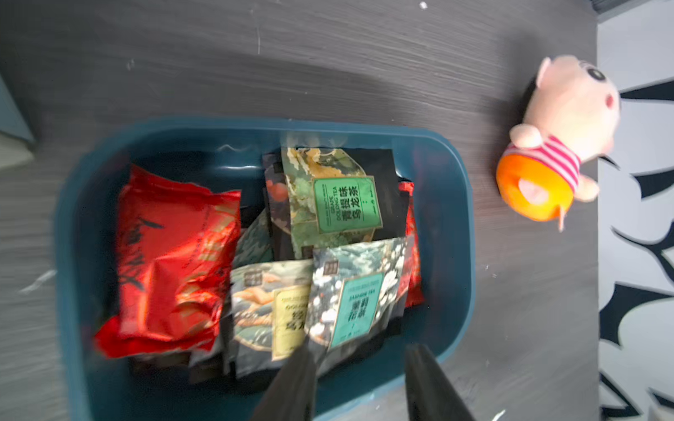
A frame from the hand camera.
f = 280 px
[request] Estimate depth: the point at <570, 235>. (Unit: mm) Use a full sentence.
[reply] Looking through the camera, the point at <570, 235> is about 417 millimetres away.
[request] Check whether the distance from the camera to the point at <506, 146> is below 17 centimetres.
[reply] No
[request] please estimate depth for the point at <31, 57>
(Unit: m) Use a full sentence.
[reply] From where the picture was taken, the point at <31, 57> is about 0.16 metres away.
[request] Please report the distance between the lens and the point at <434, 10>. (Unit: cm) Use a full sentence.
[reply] In this image, the depth of the point at <434, 10> is roughly 29 centimetres.
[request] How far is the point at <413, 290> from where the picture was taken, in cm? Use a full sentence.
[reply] The z-distance from the camera to the point at <413, 290> is 25 centimetres.
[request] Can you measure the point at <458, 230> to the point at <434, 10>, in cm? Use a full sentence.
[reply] The distance from the point at <458, 230> to the point at <434, 10> is 22 centimetres.
